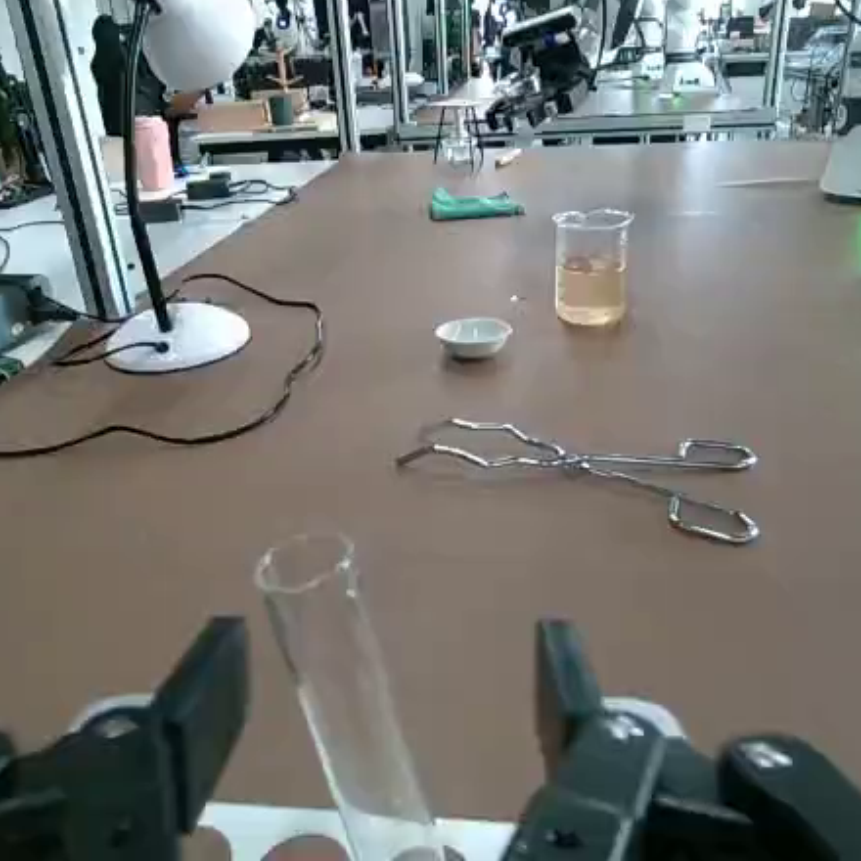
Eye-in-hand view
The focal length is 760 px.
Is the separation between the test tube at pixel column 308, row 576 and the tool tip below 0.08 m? yes
